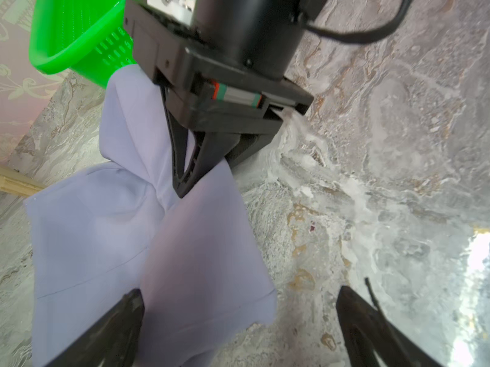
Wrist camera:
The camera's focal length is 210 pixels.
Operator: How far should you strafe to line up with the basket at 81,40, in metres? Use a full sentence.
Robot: The arm's lateral step to align the jaws with the basket at 81,40 is 0.144 m to the left.
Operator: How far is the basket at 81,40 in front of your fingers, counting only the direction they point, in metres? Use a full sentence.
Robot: The gripper's remaining advance to be level with the basket at 81,40 is 0.157 m.
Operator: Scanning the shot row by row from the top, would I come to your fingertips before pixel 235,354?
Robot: Yes.
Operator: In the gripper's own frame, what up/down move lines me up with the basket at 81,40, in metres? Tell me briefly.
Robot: The gripper should go 0.110 m up.
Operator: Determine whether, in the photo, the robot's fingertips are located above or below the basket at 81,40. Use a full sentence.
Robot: In the photo, the robot's fingertips are below the basket at 81,40.
